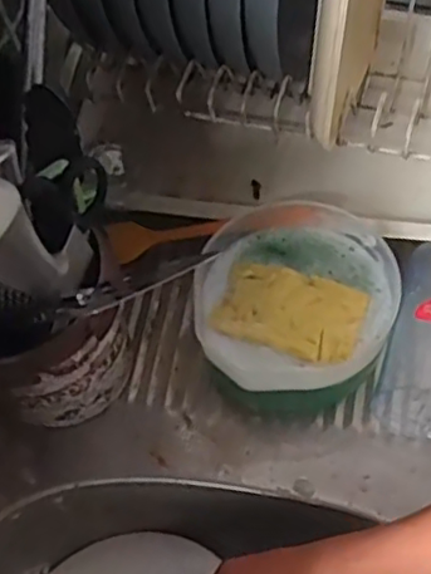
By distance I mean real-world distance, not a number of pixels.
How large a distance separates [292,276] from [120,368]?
5.57 inches

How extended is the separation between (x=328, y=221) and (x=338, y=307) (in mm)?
78

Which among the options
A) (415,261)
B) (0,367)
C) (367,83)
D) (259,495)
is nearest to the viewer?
(0,367)

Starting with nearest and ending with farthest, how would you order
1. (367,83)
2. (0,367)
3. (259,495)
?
1. (0,367)
2. (259,495)
3. (367,83)

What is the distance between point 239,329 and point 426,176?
20.9 centimetres

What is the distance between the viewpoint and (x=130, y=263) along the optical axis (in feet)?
2.018

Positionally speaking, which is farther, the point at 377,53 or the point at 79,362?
the point at 377,53

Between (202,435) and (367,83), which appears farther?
(367,83)

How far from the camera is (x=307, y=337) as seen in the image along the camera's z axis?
1.655 feet

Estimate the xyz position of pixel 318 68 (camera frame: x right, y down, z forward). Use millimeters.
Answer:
(71, -146, 510)

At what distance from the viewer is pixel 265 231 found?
0.572m

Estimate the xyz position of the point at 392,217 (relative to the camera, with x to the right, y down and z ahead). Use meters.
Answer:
(0.143, -0.055, 0.587)

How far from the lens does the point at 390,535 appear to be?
392 mm

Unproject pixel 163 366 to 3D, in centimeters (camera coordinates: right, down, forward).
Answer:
(-3.9, 6.2, 56.7)

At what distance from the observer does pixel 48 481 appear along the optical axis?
1.730ft

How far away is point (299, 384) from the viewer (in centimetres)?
49.7

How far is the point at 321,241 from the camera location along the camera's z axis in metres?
0.565

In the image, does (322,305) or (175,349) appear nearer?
(322,305)

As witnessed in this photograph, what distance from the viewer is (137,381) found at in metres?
0.564

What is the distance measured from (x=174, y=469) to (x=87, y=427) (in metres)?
0.074

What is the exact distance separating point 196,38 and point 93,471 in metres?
0.325

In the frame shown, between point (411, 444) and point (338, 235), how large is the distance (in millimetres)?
168

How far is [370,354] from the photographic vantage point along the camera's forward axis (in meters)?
0.501
